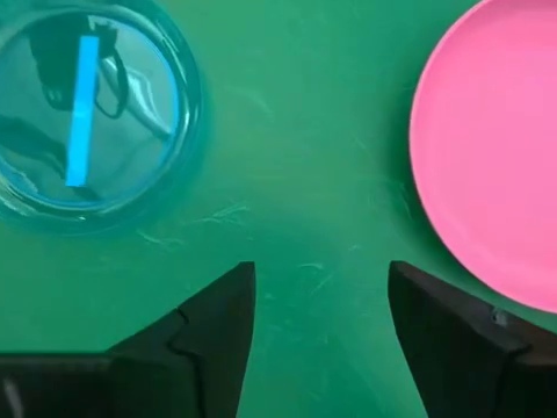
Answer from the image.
[request] wrist camera vertical offset from the gripper axis to the magenta plate @ (544, 152)
Give it in cm. Answer in JSON. Positive means down.
[reply] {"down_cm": -0.9}
[request] how far the cyan plate @ (69, 110) from gripper fingers
Give it in cm. Answer in JSON.
[reply] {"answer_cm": 20.6}
[request] which way to nudge the arm for the magenta plate @ (544, 152), left or right
Answer in JSON.
[reply] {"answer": "right"}
[request] Suppose you drive the end effector forward by 5.7 centimetres. Would you still come up short of the magenta plate @ (544, 152)? Answer in JSON.
[reply] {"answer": true}
